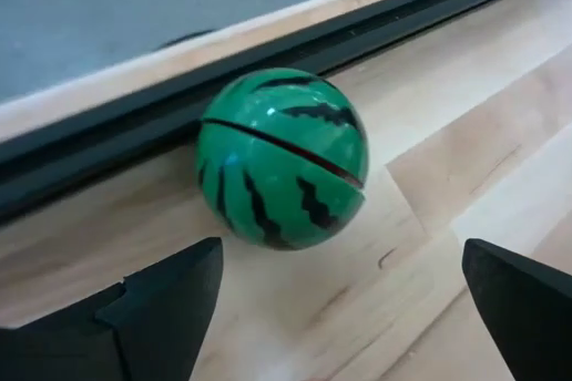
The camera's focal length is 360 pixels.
How wide is the striped green melon, so I know how far to open the claw? Roughly is fine.
Answer: 6 cm
Depth to the striped green melon, please. Roughly is fine.
Answer: 11 cm
